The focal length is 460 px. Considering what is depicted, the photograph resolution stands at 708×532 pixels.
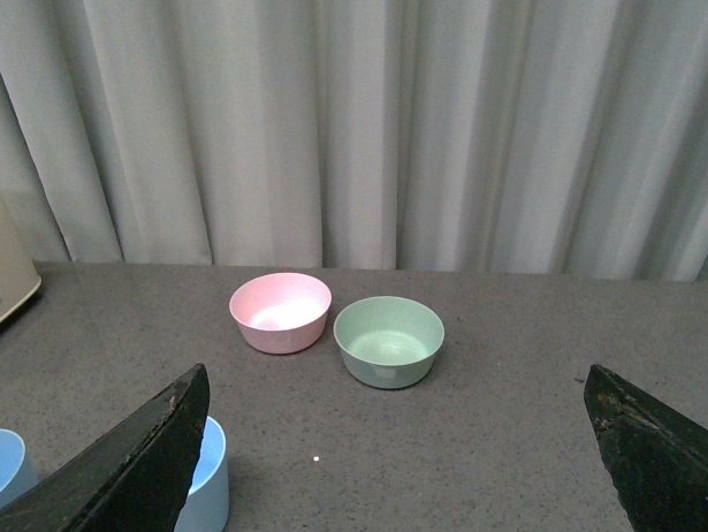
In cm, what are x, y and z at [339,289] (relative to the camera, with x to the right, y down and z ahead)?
(-2.1, 3.4, 65.5)

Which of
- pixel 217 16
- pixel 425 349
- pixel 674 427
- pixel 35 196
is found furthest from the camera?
pixel 35 196

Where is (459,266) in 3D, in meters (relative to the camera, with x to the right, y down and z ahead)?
(0.165, 0.001, 0.719)

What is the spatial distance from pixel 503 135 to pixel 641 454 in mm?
622

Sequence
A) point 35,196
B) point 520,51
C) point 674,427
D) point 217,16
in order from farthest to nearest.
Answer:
point 35,196, point 520,51, point 217,16, point 674,427

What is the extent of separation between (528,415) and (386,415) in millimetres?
142

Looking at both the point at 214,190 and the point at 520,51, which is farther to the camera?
the point at 214,190

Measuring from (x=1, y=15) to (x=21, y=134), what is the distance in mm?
156

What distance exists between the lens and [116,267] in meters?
0.702

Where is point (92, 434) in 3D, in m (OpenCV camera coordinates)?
(-0.249, 0.161, 0.429)

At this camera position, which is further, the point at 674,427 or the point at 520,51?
the point at 520,51

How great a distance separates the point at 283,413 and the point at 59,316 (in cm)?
35.7

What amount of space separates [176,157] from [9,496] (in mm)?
453

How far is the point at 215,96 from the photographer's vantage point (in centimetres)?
60.2

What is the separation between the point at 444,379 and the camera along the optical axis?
49.4 cm

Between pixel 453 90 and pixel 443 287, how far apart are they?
26.6cm

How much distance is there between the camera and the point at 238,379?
0.493 m

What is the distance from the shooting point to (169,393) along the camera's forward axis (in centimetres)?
8.5

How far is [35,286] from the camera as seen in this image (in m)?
0.615

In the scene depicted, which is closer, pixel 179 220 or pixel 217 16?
pixel 217 16

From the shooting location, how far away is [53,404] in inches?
18.17

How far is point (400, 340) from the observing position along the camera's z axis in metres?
0.541

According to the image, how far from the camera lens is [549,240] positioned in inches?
26.91
